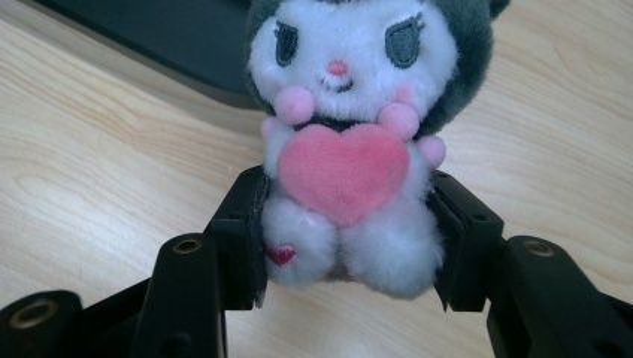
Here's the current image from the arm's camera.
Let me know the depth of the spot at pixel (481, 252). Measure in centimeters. Around 7.1 centimeters.
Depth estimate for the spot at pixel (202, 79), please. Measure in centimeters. Around 16.8 centimeters.
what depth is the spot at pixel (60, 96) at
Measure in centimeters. Around 19.1 centimeters.
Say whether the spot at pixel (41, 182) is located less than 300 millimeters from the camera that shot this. Yes.
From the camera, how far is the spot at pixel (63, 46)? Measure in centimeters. Around 19.3 centimeters.
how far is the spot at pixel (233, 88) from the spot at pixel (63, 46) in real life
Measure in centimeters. Around 11.6 centimeters.
